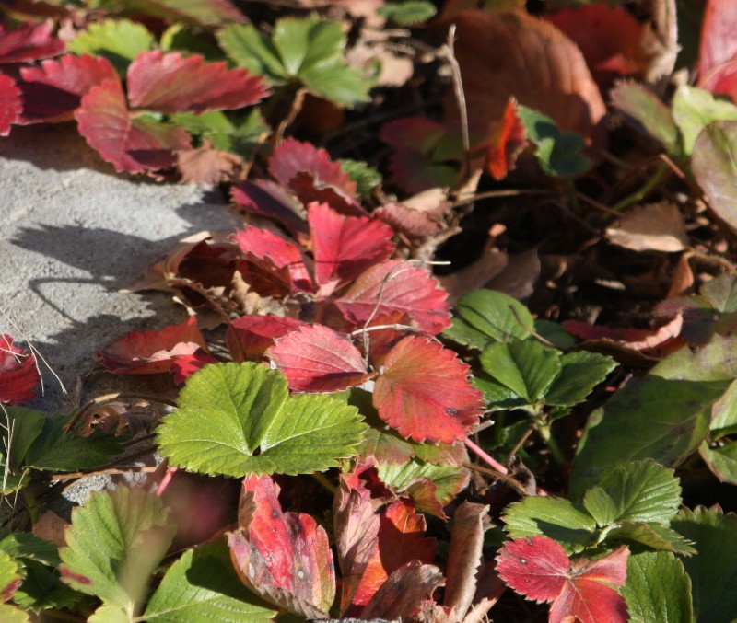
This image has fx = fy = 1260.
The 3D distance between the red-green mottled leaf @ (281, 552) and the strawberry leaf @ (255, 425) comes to 4.1 cm.
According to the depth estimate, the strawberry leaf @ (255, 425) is 40.7 cm from the camera.
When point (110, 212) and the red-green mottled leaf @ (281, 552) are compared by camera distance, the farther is point (110, 212).
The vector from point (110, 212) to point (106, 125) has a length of 4.1 cm.
